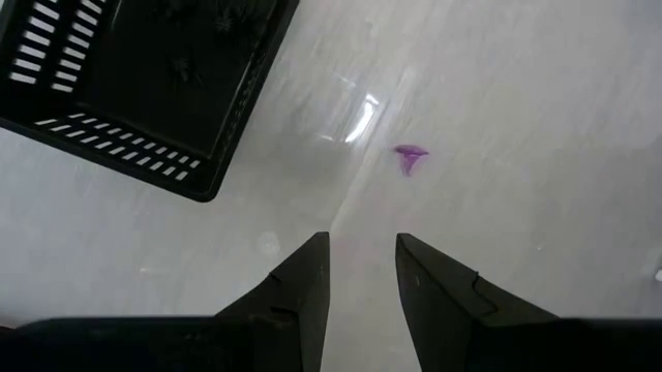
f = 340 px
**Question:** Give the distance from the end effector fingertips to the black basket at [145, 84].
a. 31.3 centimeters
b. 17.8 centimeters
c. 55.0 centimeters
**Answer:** b

